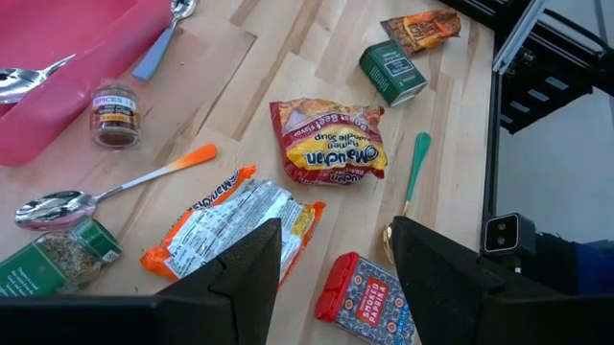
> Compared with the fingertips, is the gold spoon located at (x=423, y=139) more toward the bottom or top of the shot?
top
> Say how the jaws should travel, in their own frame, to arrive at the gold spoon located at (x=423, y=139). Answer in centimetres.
right by 14.3cm, down by 4.3cm, forward by 31.7cm
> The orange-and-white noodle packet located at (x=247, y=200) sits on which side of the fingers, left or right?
left
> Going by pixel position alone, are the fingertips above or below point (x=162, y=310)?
above
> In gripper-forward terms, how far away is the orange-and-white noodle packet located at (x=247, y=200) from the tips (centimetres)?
16.4cm
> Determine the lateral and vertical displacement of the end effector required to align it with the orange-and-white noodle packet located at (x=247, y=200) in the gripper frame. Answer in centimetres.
left by 6.7cm, down by 6.4cm
